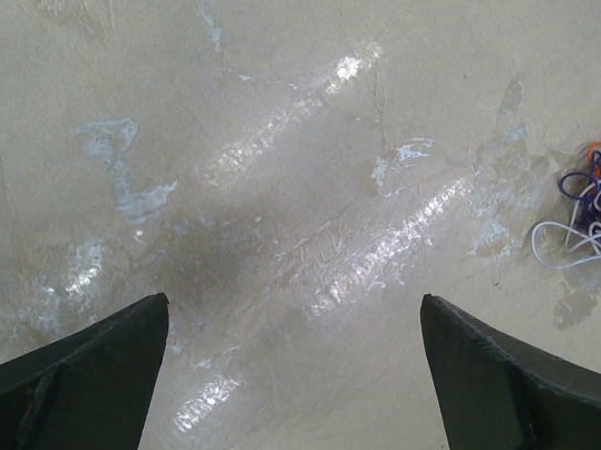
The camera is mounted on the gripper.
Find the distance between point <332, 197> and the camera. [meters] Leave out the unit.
0.256
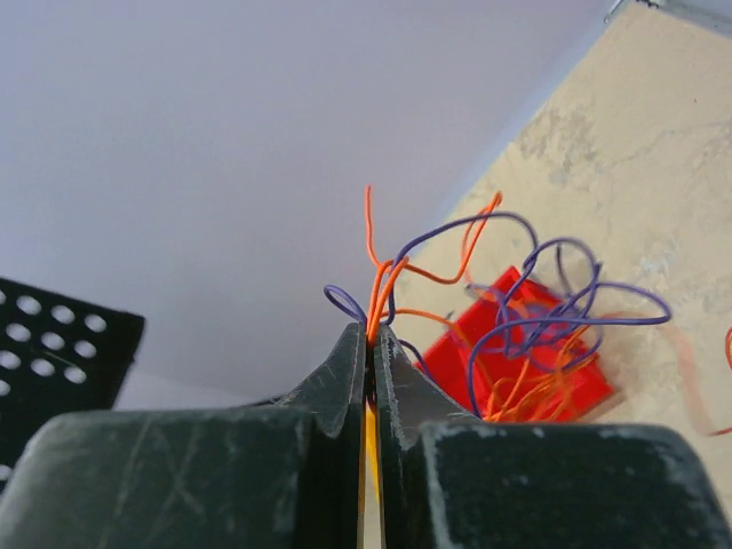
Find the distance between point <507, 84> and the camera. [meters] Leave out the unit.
0.735
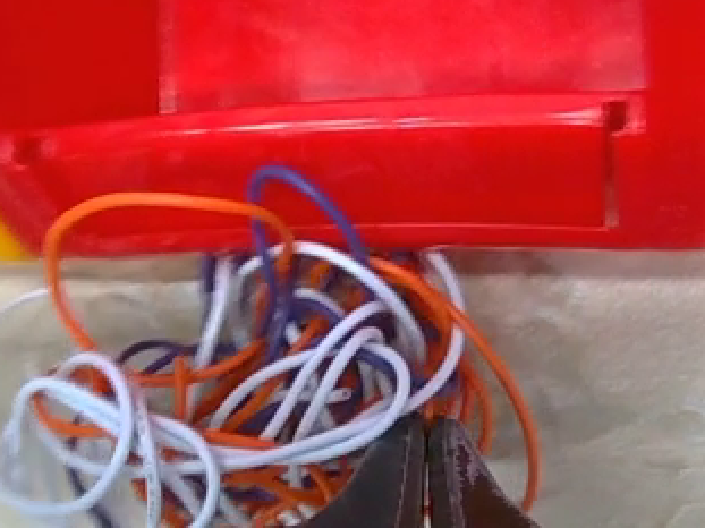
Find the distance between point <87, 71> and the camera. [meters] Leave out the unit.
0.168
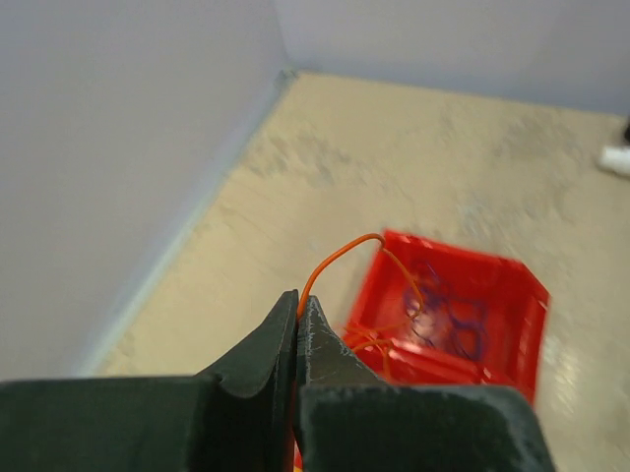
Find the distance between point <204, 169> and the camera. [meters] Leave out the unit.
0.596
